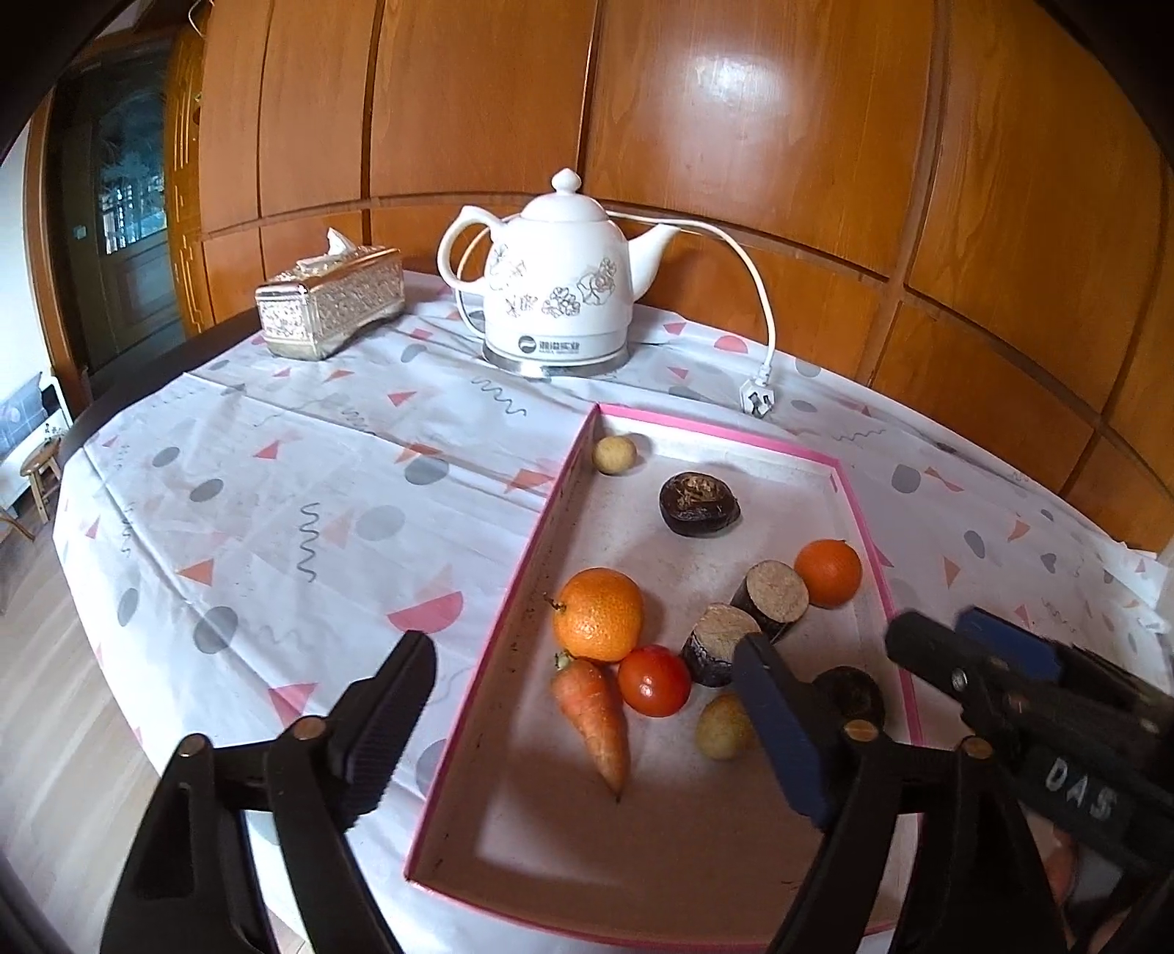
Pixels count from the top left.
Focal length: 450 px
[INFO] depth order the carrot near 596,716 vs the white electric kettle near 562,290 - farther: white electric kettle
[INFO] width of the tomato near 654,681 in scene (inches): 1
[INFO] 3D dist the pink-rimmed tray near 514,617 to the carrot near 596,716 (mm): 57
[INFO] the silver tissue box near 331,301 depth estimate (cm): 41
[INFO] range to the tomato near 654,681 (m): 0.16
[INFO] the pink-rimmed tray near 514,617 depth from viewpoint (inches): 8
